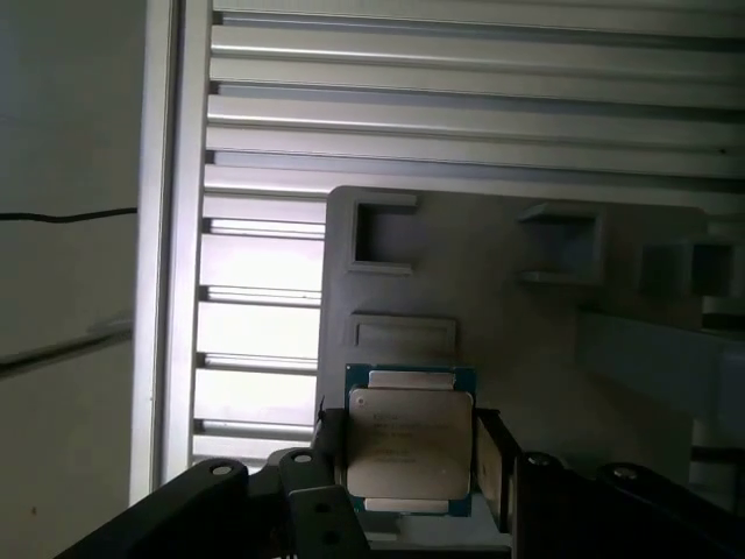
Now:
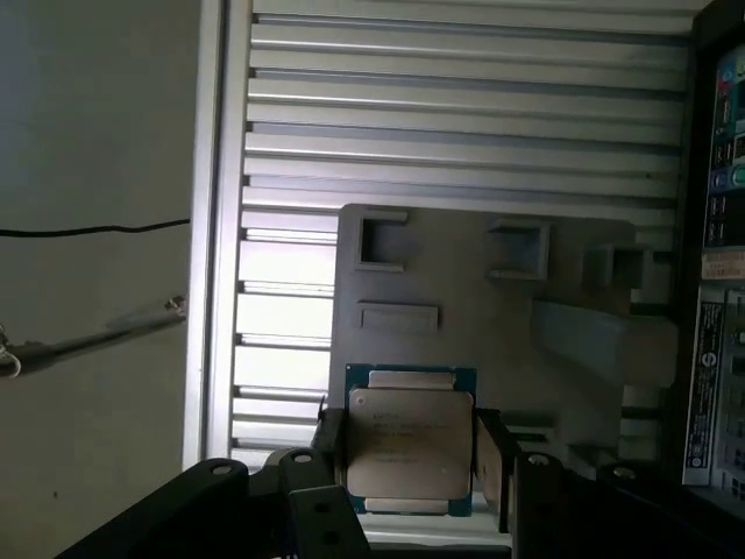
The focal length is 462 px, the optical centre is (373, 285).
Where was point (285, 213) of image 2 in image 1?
[260, 199]
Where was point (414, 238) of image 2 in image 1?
[425, 230]
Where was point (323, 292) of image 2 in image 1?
[307, 300]
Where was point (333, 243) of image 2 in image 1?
[320, 238]
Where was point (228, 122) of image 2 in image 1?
[187, 83]
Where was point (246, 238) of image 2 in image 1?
[209, 231]
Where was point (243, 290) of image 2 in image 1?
[207, 297]
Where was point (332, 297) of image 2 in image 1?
[319, 306]
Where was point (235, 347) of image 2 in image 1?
[196, 370]
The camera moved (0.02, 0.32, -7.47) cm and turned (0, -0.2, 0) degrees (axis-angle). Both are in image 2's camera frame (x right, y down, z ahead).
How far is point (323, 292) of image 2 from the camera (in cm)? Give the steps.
Same point in image 1: (307, 300)
Lens distortion: small
Without the rotation = (307, 300) rotated by (0, 0.2, 0) degrees = (309, 300)
Disparity in x = 309 - 323 = -14 px
Pixels from centre = 309 - 373 = -64 px
Depth = (focal length · move right - pixels from centre · move ahead) / disparity = (462 · 0.02 - (-64) · (-7.47)) / (-14) = (9.24 - 478.08) / (-14) = -468.84 / (-14) = 33.5 cm
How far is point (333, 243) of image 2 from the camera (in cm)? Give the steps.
Same point in image 1: (320, 238)
Lens distortion: small
Without the rotation = (320, 238) rotated by (0, 0.2, 0) degrees = (322, 238)
Disparity in x = 322 - 333 = -11 px
Pixels from centre = 322 - 373 = -51 px
Depth = (focal length · move right - pixels from centre · move ahead) / disparity = (462 · 0.02 - (-51) · (-7.47)) / (-11) = (9.24 - 380.97) / (-11) = -371.73 / (-11) = 33.8 cm
